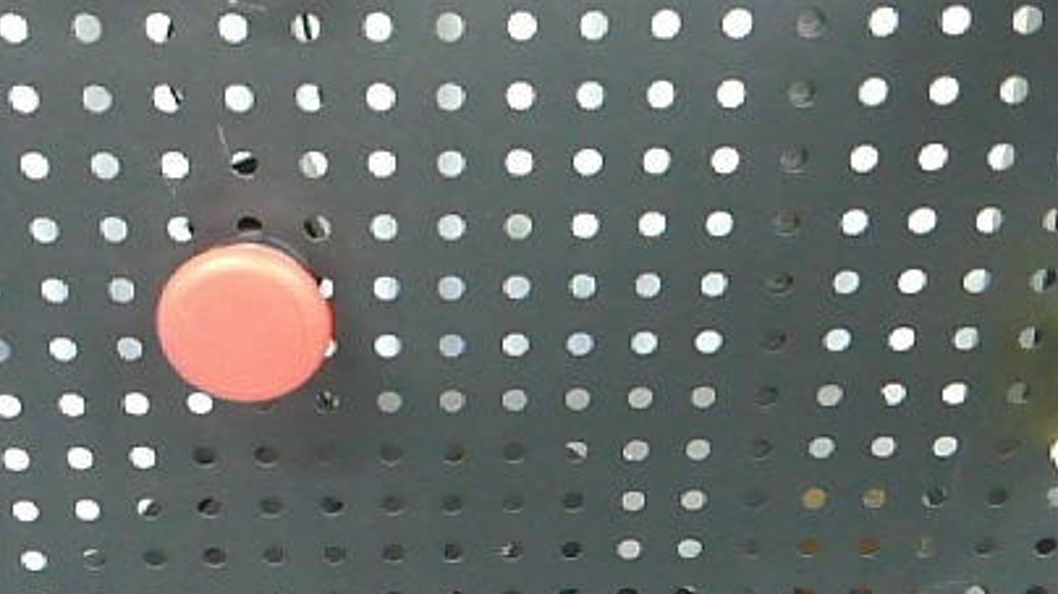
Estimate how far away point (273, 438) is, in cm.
32.7
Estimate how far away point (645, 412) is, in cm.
32.5
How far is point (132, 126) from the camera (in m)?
0.290
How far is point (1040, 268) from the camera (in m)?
0.311
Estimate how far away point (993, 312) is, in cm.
31.7
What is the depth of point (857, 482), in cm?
33.8
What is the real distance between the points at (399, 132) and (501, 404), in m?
0.075
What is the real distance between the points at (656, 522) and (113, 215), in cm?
15.9
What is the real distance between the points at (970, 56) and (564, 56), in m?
0.091
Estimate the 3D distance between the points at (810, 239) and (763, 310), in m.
0.021
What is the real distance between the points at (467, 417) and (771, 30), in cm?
11.8
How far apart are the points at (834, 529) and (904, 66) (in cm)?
12.5
